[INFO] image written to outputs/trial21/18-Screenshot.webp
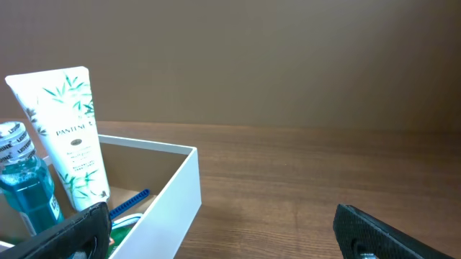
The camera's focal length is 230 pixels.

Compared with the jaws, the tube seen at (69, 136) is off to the left.
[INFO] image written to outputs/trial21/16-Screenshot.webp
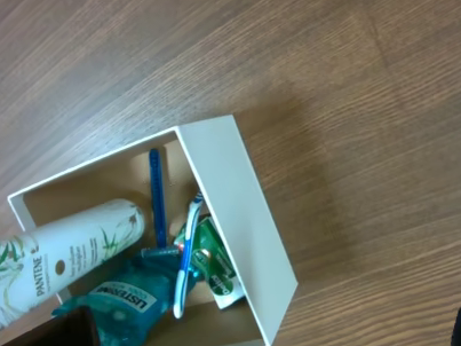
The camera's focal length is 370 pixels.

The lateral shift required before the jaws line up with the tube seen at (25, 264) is 7.3 inches to the left.
